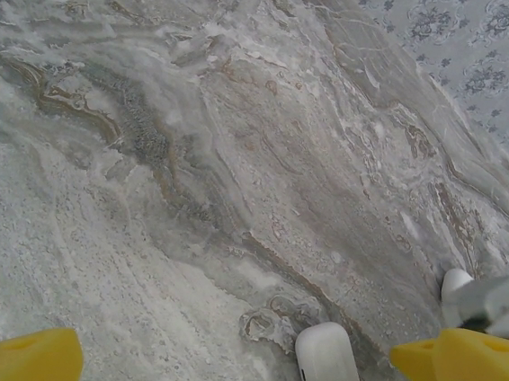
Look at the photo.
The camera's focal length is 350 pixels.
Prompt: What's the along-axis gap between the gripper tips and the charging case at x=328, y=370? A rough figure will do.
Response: ~11 cm

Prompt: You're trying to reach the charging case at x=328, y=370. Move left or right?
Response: Right

